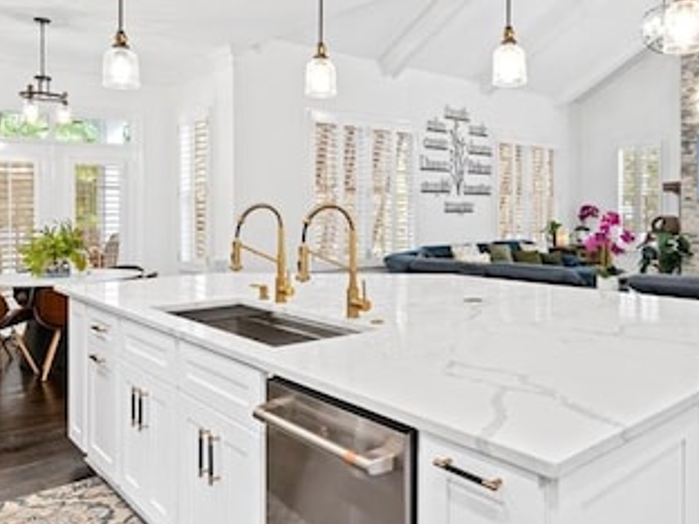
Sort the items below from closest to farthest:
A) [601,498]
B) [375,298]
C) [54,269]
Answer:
[601,498], [375,298], [54,269]

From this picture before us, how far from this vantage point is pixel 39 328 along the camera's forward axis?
19.4 ft

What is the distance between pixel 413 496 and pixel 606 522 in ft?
1.25

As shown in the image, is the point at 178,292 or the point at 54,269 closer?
the point at 178,292

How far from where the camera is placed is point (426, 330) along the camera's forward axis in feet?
7.21

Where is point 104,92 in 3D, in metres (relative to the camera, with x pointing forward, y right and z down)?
(7.50, -2.57, -1.84)

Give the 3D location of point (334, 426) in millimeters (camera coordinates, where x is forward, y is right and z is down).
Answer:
(1584, -23, 380)

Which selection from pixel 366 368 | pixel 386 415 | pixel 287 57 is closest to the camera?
pixel 386 415

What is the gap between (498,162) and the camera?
30.4 feet

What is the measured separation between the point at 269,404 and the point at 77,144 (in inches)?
252

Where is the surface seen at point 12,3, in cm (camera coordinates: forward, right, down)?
(533, -249, -196)

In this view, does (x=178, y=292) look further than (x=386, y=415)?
Yes

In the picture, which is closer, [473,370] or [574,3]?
[473,370]

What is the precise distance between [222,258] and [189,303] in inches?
161

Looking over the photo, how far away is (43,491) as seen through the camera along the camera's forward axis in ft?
11.0

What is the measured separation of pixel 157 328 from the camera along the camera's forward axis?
8.31 ft

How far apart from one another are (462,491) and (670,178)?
30.3 ft

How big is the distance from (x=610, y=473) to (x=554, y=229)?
28.6ft

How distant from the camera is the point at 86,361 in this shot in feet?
11.1

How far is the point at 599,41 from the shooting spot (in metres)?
8.74

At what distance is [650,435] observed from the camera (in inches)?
51.4

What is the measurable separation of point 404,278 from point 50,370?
332 centimetres

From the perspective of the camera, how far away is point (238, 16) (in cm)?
558
